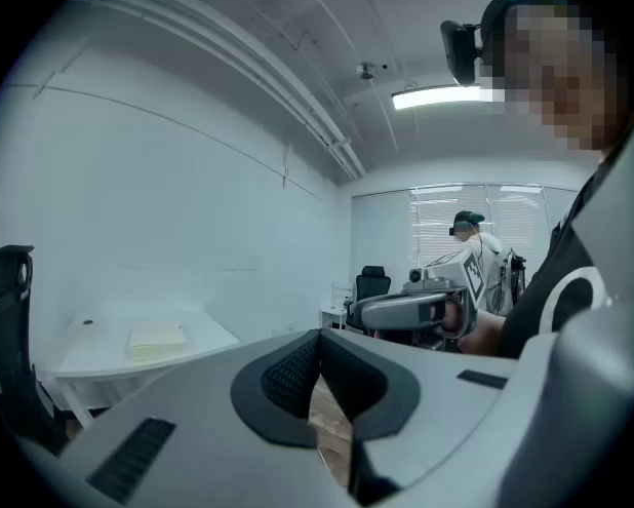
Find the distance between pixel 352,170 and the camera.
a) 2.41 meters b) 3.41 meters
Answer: a)
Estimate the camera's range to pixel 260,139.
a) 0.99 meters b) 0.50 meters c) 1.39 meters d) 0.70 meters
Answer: c)
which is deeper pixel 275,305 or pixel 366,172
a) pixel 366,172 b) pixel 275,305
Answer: a)
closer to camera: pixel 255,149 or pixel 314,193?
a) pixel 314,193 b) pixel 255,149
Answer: b)
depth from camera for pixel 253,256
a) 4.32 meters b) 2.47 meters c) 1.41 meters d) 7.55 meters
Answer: c)
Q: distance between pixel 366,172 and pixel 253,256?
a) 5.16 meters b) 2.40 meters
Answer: b)
